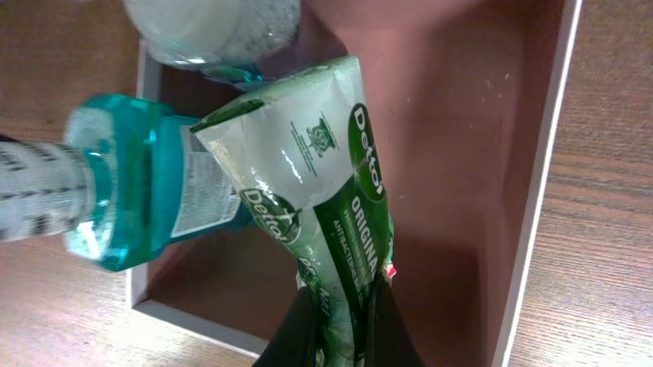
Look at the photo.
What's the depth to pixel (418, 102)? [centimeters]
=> 21.9
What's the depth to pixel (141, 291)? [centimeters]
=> 18.8
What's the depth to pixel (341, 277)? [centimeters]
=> 7.9
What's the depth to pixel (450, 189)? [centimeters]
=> 21.6
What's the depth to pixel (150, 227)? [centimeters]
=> 15.2
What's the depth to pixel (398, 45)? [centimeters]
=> 22.1
